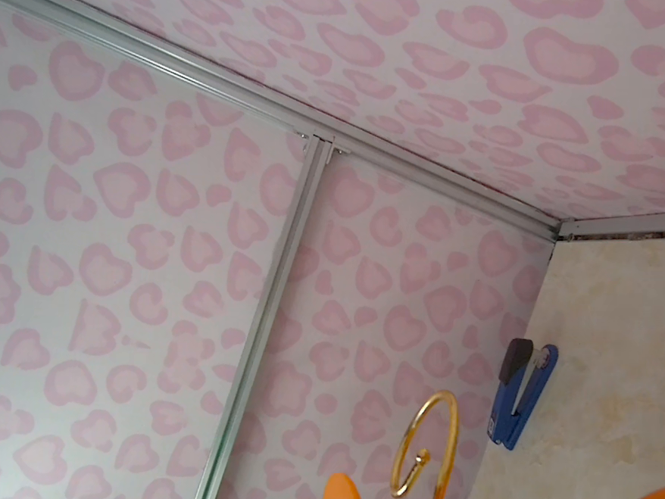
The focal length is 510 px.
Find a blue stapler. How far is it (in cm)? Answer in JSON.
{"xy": [510, 406], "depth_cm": 71.1}
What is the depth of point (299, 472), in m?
0.839
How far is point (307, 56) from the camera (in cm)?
58.1
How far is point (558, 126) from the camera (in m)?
0.503
